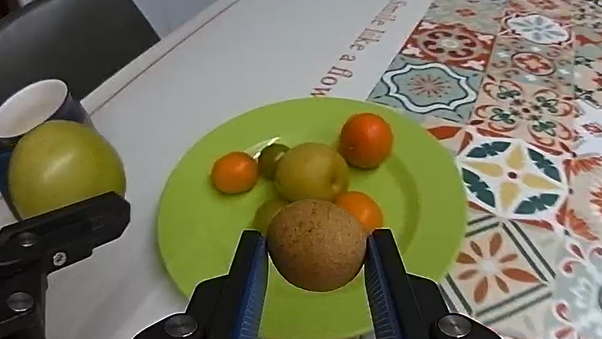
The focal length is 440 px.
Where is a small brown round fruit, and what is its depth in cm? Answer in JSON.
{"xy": [315, 243], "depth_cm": 11.2}
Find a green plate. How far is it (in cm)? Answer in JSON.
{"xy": [418, 192], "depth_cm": 30.8}
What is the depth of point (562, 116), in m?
0.38
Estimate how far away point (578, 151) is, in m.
0.34
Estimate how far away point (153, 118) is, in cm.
42.4
